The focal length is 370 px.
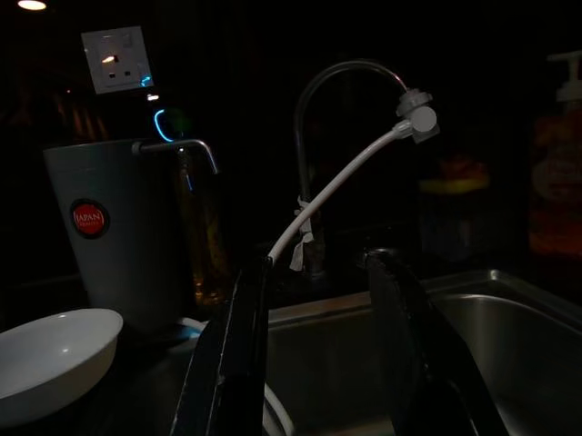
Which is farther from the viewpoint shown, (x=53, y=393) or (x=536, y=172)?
(x=536, y=172)

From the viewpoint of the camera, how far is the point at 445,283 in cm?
52.3

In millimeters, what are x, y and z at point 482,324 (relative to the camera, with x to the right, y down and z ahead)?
(253, 151, 485)

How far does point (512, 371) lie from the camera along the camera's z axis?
0.463m

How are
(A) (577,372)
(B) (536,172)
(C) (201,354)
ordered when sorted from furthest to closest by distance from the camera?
(B) (536,172)
(A) (577,372)
(C) (201,354)

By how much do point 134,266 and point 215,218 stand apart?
0.126 meters

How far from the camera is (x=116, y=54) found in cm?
51.3

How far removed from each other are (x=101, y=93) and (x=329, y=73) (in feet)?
1.067

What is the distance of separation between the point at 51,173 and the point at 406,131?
1.346ft

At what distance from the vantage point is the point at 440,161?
55.5cm

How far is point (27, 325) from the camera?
0.411 metres

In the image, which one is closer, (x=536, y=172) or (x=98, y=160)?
(x=98, y=160)

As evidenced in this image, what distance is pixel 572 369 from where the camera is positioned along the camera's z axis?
0.390 metres

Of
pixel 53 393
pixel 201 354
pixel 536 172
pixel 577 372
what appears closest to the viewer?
pixel 201 354

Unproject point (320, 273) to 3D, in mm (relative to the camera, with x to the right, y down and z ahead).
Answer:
(43, 94, 558)

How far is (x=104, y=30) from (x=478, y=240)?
2.035 feet

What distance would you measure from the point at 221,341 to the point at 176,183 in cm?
44.4

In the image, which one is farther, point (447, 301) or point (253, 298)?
point (447, 301)

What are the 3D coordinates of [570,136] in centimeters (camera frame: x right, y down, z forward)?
(35.4, -9.5, 46.4)

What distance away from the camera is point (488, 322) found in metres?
0.481

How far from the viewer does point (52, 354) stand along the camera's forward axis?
40.2 cm

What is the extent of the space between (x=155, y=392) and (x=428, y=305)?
44.7 cm

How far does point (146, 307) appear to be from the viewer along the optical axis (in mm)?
452
